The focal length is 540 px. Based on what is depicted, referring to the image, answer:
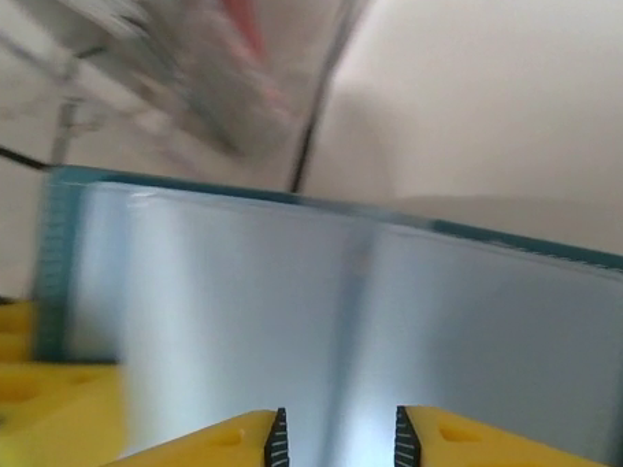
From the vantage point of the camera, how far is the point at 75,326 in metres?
0.123

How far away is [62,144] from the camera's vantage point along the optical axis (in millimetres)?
199

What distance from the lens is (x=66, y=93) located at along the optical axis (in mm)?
198

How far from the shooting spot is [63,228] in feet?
0.387

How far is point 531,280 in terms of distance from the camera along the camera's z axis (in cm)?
10.0

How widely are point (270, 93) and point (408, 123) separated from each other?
0.043 metres

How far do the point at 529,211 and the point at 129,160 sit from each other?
0.128m

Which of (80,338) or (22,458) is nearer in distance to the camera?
(22,458)

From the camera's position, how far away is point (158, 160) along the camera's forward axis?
17.7 cm

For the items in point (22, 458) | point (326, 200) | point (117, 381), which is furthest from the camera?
point (326, 200)

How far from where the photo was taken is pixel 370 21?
5.62 inches

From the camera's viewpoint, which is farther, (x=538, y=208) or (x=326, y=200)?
(x=326, y=200)

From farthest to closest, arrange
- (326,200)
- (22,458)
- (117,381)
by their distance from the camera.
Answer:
(326,200) → (117,381) → (22,458)

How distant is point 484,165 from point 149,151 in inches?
4.23

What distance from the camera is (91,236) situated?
0.118 m

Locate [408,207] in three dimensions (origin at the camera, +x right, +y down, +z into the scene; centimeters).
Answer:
(2.5, -0.7, 13.7)

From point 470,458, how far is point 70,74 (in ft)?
0.616

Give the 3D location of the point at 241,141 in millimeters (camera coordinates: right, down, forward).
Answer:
(-21, -27, 162)

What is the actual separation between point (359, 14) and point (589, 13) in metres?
0.056

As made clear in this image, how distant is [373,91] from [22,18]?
15.1 cm

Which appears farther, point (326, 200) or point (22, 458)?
point (326, 200)

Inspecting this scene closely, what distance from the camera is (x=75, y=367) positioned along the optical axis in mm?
121

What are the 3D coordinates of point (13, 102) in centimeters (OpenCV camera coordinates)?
(-11.6, -5.1, 21.3)
